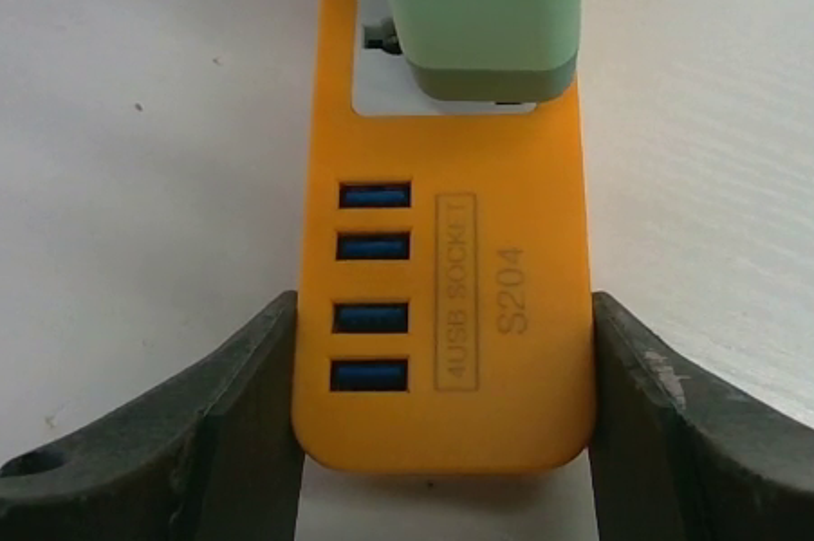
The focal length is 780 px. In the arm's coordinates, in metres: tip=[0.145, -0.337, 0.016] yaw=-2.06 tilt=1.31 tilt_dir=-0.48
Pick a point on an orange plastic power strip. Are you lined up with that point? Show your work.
Orange plastic power strip: pixel (452, 318)
Going straight down, the gripper lands at: (449, 309)
Gap right in the image ≈ 0.002 m
Gap up in the image ≈ -0.008 m
Image right, in the arm's axes = (cos(yaw), sin(yaw)) = (cos(-2.06), sin(-2.06)) = (-0.470, -0.883)
Image up, in the arm's axes = (-sin(yaw), cos(yaw)) = (0.883, -0.470)
Move = gap right * image right + gap up * image up = 0.002 * (-0.470, -0.883) + (-0.008) * (0.883, -0.470) = (-0.008, 0.002) m
Goal = tip + move = (0.145, -0.337) + (-0.008, 0.002) = (0.137, -0.335) m
Distance to move = sqrt((-0.008)^2 + 0.002^2) = 0.008 m
Lined up (within 0.02 m)? 0.008 < 0.02, so yes
